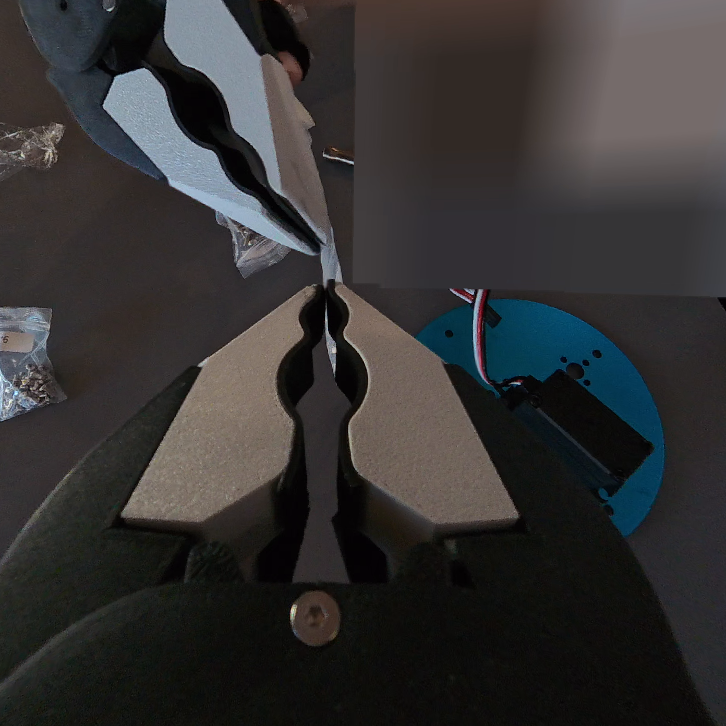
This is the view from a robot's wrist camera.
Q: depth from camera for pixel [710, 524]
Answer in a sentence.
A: It's roughly 197 mm from the lens.
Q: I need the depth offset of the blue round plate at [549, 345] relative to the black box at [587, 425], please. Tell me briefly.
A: 53 mm behind.
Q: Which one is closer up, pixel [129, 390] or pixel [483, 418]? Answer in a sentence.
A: Pixel [483, 418] is closest.
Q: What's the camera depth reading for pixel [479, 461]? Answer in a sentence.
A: The camera is 77 mm from pixel [479, 461].
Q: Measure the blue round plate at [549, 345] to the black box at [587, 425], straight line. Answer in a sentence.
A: I get 63 mm.
